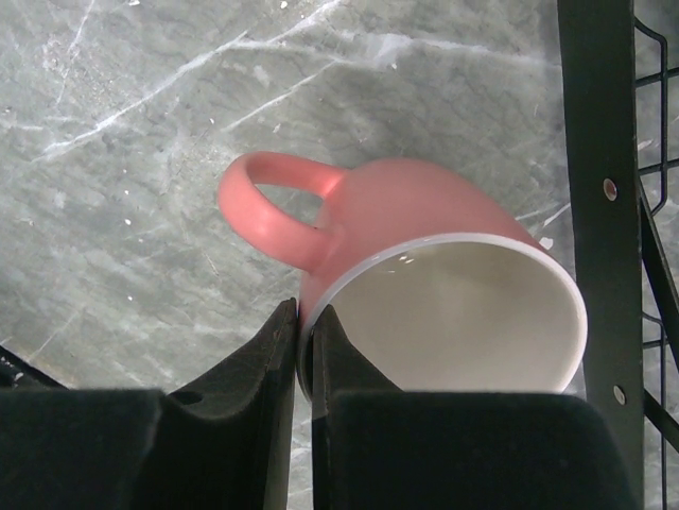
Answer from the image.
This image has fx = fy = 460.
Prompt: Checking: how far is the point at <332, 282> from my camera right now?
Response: 11.8 centimeters

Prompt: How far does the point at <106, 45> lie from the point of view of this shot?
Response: 19.3 centimeters

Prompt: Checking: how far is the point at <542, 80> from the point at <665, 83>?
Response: 5.0 centimeters

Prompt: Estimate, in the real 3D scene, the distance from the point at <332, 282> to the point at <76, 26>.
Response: 16.8 centimeters

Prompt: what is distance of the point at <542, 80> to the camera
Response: 20.0 centimeters

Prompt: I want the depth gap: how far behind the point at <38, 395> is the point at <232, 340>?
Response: 22.3 centimeters

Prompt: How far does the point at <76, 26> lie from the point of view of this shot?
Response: 19.0 centimeters

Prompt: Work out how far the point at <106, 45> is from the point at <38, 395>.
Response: 20.5 centimeters

